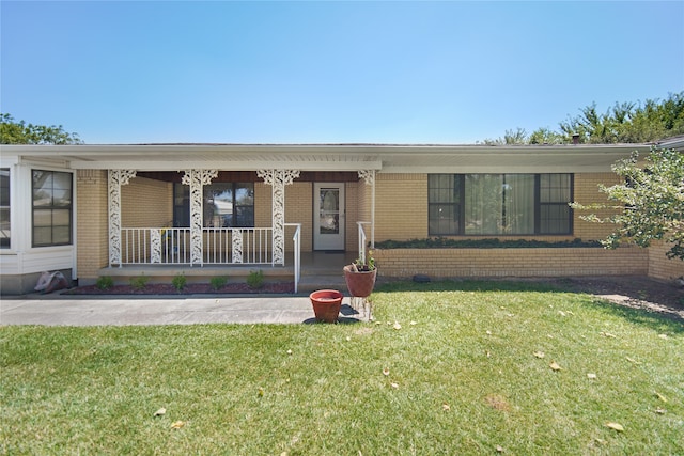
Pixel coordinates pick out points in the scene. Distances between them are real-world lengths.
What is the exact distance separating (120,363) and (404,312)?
12.1 feet

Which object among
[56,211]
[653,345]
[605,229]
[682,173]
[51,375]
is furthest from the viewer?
[605,229]

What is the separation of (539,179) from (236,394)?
28.3 feet

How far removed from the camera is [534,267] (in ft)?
25.3

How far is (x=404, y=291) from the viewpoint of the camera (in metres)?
6.56

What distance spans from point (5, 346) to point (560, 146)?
9318 mm

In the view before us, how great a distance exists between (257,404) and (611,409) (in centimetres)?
286

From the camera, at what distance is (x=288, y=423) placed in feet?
8.39

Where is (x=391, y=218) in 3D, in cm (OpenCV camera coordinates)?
(125, -24, 846)

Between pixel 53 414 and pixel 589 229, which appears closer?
pixel 53 414

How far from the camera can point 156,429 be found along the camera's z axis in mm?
2490

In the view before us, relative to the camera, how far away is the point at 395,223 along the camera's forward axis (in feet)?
27.8

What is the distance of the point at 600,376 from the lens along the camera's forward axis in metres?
3.21

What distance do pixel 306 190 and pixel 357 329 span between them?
21.6 feet

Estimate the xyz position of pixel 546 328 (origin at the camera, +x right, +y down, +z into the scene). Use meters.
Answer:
(2.71, 1.33, 4.46)

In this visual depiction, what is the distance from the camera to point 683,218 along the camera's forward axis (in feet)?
17.9

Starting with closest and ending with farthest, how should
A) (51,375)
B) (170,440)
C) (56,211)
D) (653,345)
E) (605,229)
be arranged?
1. (170,440)
2. (51,375)
3. (653,345)
4. (56,211)
5. (605,229)

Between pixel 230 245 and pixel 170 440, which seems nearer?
pixel 170 440

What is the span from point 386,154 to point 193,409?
217 inches

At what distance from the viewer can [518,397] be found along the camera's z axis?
2.88 metres

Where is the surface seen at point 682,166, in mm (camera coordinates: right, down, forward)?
(5618, -1023, 5562)

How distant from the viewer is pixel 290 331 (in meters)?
4.44

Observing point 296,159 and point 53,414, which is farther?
point 296,159
